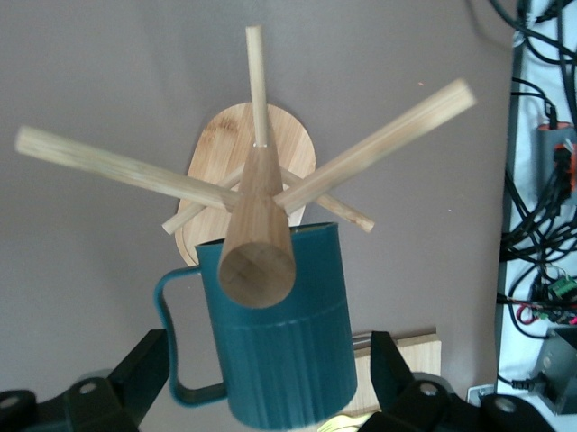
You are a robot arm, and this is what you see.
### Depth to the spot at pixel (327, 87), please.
36.2 centimeters.

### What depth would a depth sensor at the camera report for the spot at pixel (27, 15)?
31.9 centimeters.

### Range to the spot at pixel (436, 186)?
41.2 centimeters.

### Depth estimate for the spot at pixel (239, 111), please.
35.5 centimeters.

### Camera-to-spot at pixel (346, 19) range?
33.9 centimeters.

